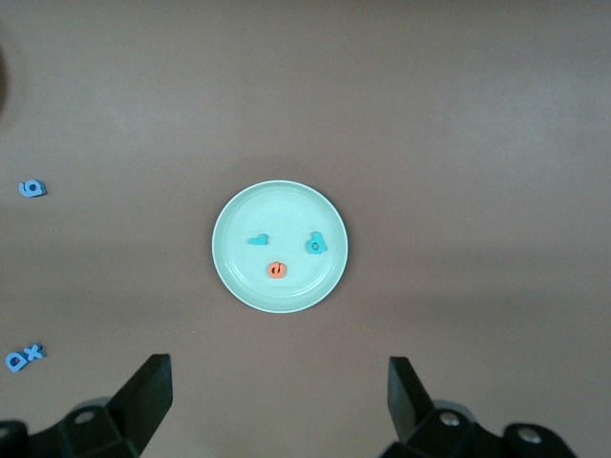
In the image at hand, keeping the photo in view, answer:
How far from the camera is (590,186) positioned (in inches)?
21.19

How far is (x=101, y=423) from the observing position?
10.4 cm

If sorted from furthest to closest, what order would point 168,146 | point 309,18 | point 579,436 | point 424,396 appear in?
point 579,436 > point 168,146 > point 309,18 > point 424,396

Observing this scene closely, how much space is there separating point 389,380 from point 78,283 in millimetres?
588

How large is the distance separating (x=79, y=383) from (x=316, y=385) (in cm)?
39.6

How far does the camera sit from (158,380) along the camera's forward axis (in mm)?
138

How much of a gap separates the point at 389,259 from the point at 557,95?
0.331m

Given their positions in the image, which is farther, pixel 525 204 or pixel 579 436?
pixel 579 436

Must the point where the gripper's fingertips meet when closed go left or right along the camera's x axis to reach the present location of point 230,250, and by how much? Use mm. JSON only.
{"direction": "left", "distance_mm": 106}

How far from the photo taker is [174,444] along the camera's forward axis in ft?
2.056

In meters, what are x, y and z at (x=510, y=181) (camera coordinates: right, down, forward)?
(0.298, -0.072, 0.540)

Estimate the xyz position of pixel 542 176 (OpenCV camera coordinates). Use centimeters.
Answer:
(34.5, -8.0, 53.8)

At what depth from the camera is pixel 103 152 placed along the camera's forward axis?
1.798 feet

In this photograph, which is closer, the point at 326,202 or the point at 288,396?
the point at 326,202

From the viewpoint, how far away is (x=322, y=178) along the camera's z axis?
21.52 inches

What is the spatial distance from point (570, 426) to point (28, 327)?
90.3 cm

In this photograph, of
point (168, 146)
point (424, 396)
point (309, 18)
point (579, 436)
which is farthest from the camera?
point (579, 436)

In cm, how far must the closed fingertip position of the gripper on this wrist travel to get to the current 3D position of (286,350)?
44.9

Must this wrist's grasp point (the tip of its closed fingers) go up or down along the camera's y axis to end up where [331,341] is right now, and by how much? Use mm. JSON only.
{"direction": "down", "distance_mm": 116}

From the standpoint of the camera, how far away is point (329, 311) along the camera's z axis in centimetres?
58.0

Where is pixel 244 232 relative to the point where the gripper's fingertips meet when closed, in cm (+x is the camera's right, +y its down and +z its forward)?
(-8.4, -5.7, 39.2)

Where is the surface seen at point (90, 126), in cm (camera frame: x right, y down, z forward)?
(-32.3, -15.4, 54.3)

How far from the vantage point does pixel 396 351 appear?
58.8 centimetres

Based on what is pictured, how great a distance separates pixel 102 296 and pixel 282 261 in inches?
11.62

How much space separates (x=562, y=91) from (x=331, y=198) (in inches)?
14.18

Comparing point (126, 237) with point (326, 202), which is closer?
point (326, 202)

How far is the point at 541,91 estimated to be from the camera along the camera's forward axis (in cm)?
51.9
